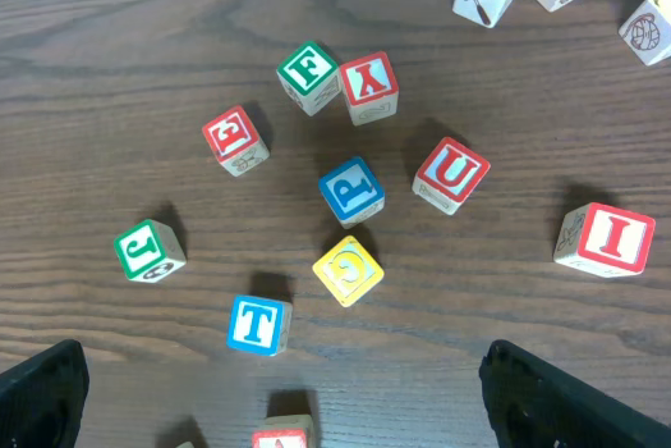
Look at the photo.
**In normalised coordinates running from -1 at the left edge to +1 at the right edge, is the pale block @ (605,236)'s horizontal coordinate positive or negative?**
Positive.

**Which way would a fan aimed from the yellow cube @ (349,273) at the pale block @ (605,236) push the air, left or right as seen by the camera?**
Right.

